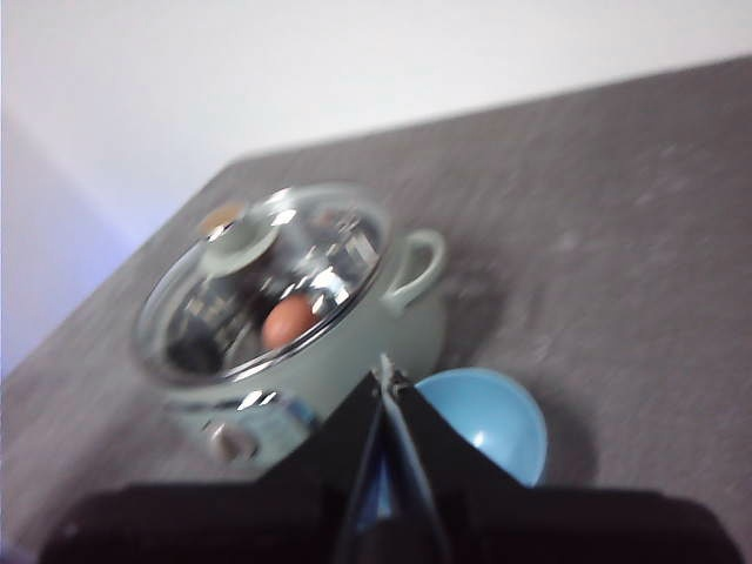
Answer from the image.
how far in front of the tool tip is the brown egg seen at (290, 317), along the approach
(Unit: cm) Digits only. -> 31
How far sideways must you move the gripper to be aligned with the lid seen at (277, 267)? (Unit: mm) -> left: 107
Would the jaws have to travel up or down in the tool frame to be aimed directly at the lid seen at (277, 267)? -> down
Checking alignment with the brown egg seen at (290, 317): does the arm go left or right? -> left
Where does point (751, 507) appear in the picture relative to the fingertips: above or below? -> below
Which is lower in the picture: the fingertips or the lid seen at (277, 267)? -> the fingertips
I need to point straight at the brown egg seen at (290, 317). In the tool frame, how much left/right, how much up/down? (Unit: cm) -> left: 8; down: 13
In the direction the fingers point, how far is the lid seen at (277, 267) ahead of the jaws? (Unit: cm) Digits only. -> 39
